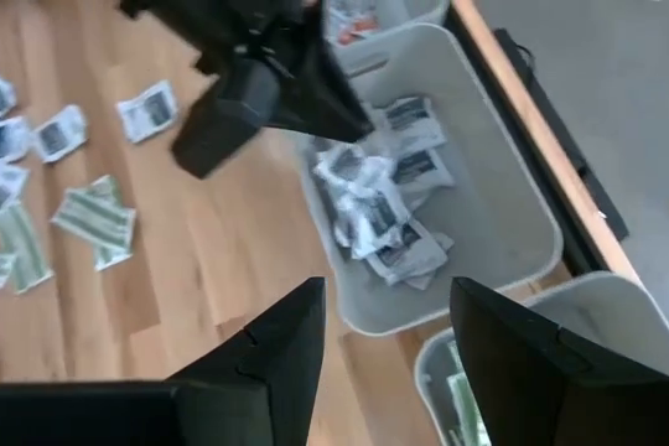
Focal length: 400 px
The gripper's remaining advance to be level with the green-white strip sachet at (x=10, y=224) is 253mm.
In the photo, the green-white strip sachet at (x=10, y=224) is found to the left of the gripper.
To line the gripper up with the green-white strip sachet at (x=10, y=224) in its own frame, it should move 336mm to the left and 78mm down.
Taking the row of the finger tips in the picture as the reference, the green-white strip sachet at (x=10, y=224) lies above it.
